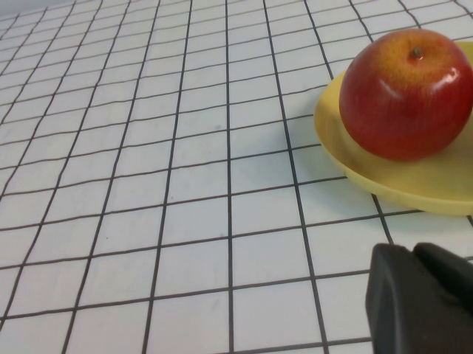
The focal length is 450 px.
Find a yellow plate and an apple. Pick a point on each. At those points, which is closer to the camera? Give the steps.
Yellow plate: pixel (436, 184), depth ≈ 29.0 cm
Apple: pixel (406, 91), depth ≈ 26.0 cm
Comparison: 26.0 < 29.0
Answer: apple
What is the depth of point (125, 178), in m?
0.360
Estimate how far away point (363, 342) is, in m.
0.226
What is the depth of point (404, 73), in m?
0.261
